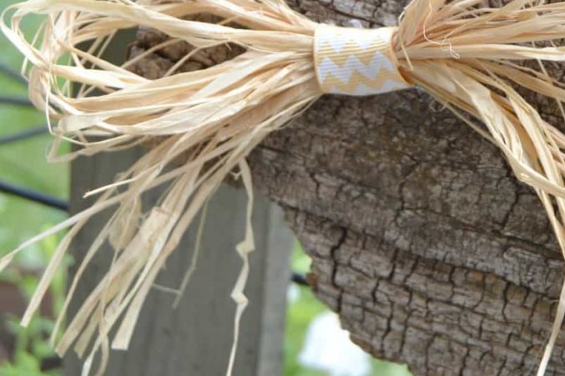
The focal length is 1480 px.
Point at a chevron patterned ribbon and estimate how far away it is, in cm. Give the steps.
Position in the image: (356, 61)
Opposite edges: (313, 49), (408, 84)
Apparent size = √((408 − 313)² + (84 − 49)²) = 101 px
Actual size ≈ 2.6 cm
Distance = focal length × actual size ÷ apparent size = 1480 × 2.6 ÷ 101 = 38.1 cm
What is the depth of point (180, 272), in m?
0.50
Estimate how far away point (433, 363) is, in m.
0.40
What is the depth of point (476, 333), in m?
0.40
